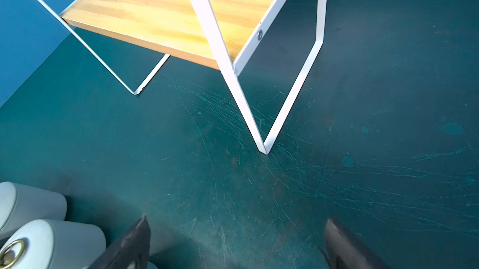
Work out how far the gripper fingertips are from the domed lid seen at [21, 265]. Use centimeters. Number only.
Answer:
23.7
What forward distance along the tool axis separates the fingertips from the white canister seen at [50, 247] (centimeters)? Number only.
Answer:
6.5
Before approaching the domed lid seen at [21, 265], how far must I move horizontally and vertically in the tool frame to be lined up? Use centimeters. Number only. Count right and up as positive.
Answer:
(-20.3, -11.3)
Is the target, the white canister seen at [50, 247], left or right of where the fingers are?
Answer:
left
